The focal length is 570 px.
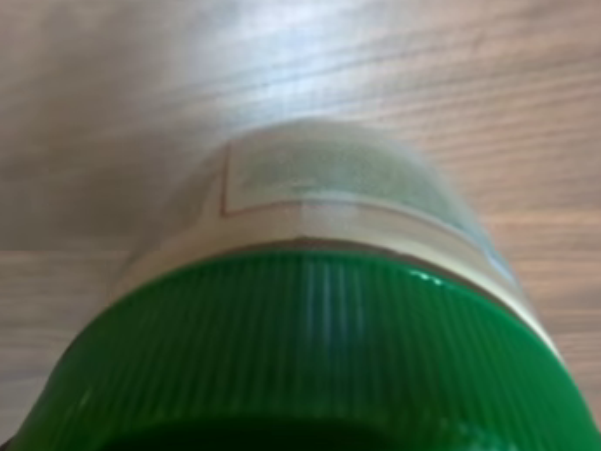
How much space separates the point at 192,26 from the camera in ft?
0.961

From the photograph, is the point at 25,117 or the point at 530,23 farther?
the point at 530,23

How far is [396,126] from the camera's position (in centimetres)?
32.5

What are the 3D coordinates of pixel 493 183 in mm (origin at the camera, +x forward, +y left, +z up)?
(344, -115, 25)

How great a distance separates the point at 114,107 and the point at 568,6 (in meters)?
0.261

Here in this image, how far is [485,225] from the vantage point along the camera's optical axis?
13.78 inches

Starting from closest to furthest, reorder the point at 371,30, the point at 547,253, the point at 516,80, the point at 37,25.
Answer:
the point at 37,25, the point at 371,30, the point at 516,80, the point at 547,253

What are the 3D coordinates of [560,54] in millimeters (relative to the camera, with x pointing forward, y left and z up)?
(335, -150, 99)

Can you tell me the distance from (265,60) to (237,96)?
24mm

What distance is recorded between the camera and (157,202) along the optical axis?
30.8cm

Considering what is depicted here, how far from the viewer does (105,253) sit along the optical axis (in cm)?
30.9

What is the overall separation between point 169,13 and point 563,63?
0.226 meters

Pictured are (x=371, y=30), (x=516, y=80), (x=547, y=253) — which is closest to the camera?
(x=371, y=30)

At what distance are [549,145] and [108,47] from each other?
25.8 cm

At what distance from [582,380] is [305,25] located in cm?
29.6

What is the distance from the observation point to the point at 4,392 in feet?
1.033

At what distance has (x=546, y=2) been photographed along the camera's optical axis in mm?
326

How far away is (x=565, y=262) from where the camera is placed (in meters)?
0.366

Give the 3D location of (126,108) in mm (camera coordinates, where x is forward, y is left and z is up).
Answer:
(295, 92, 62)

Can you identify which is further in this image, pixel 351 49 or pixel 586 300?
pixel 586 300

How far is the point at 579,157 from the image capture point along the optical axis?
0.351 meters

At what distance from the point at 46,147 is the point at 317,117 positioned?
0.146 metres

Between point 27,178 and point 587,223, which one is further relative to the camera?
point 587,223
